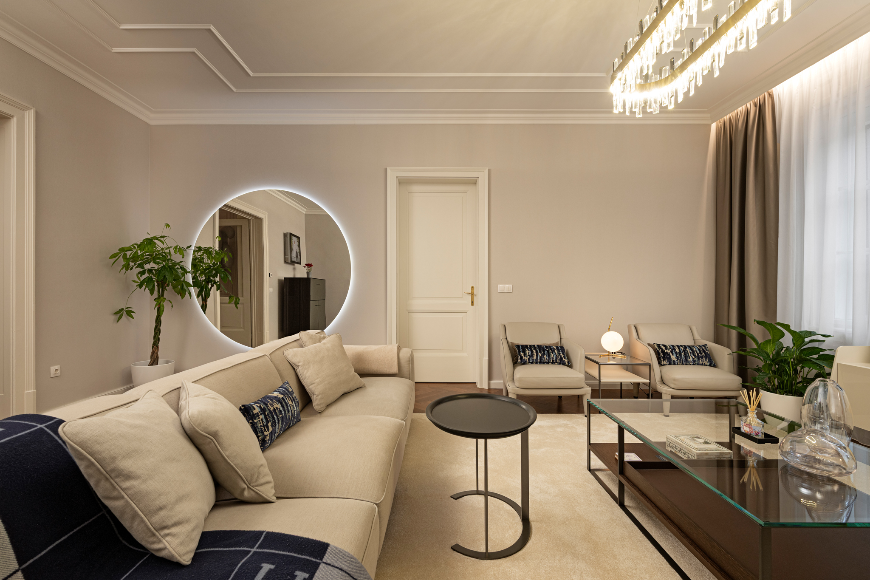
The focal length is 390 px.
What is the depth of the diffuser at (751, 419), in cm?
173.5
